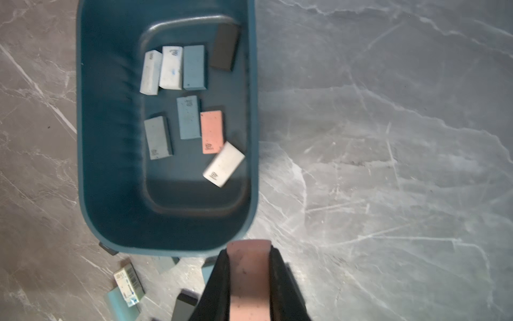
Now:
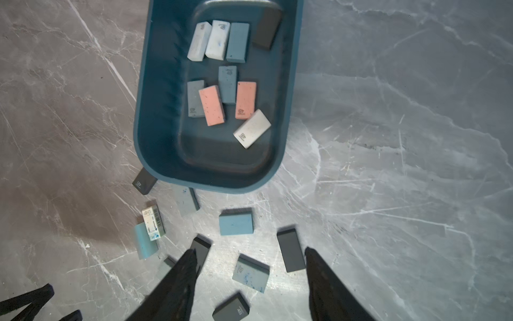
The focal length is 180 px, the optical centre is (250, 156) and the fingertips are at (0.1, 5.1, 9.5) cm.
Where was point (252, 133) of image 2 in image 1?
[224, 169]
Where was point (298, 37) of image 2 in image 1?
[254, 52]
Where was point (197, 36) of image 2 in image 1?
[147, 68]
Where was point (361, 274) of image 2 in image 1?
[369, 308]
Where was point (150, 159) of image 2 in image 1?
[104, 225]
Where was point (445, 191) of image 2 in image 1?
[447, 201]
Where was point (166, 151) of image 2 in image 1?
[129, 204]
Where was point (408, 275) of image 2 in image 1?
[421, 301]
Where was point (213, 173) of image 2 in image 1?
[188, 219]
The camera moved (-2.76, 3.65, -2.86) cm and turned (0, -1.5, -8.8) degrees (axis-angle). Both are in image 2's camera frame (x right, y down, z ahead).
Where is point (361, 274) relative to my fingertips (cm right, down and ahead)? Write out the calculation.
In image 1: (369, 308)
Lens distortion: small
Without the rotation = (369, 308) rotated by (0, 1.5, 8.8) degrees = (351, 327)
Disparity in y = 327 - 274 = 53 px
Pixels from centre = 327 - 156 = 171 px
Depth = (focal length * move down - pixels from centre * move ahead) / disparity = (180 * 3.65 - 171 * (-2.86)) / 53 = (657 - (-489.06)) / 53 = 1146.06 / 53 = 21.6 cm
Right of the camera: about 13.3 cm
Down from the camera: about 13.2 cm
Offset = (right, down, depth) - fingertips = (13.3, 13.2, 21.6) - (0.1, 5.1, 9.5) = (13.2, 8.1, 12.1) cm
Would the fingertips close on that exact spot? no
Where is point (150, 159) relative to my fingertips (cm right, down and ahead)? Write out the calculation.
In image 1: (104, 225)
Lens distortion: small
Without the rotation = (104, 225) rotated by (0, 1.5, 8.8) degrees = (103, 201)
Disparity in x = 103 - 150 = -47 px
Pixels from centre = 103 - 250 = -147 px
Depth = (focal length * move right - pixels from centre * move ahead) / disparity = (180 * (-2.76) - (-147) * (-2.86)) / (-47) = (-496.8 - 420.42) / (-47) = -917.22 / (-47) = 19.5 cm
Right of the camera = (x - centre x) * depth / focal length = (150 - 250) * 19.5 / 180 = -10.8 cm
Down from the camera = (y - centre y) * depth / focal length = (159 - 156) * 19.5 / 180 = 0.3 cm
Offset = (right, down, depth) - fingertips = (-10.8, 0.3, 19.5) - (0.1, 5.1, 9.5) = (-10.9, -4.8, 10.0) cm
Would the fingertips close on that exact spot? no
